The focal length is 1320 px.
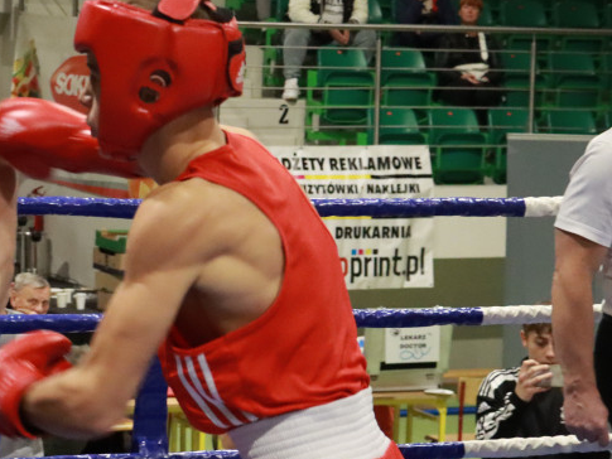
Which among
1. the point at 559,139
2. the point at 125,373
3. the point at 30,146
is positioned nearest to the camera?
the point at 125,373

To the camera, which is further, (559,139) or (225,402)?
(559,139)

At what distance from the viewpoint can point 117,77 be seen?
180 centimetres

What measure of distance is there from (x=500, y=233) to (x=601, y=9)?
113 inches

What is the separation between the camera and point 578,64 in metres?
10.7

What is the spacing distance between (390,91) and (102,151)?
8.29m

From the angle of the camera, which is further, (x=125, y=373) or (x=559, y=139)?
(x=559, y=139)

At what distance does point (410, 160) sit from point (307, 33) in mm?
1444

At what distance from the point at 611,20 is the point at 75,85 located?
4528 mm

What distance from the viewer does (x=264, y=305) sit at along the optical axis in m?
1.75

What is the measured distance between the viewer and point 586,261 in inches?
110

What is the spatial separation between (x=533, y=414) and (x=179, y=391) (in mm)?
2898

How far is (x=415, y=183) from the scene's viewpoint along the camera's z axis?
8884 mm

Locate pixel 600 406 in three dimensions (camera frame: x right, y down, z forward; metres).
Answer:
(0.62, 0.37, 2.84)

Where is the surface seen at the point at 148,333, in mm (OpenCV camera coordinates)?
(-202, 133, 1681)

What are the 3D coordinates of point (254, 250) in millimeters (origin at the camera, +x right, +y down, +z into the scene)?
(-68, 27, 1736)

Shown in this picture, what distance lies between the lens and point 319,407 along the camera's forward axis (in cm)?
180

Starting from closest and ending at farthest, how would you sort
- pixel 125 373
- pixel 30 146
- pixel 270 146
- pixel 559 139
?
pixel 125 373
pixel 30 146
pixel 559 139
pixel 270 146

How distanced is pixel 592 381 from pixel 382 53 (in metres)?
7.70

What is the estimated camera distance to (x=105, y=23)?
1.81 meters

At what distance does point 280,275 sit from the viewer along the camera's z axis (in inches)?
69.3

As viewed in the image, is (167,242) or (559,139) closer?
(167,242)

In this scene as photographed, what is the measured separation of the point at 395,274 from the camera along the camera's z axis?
8525mm
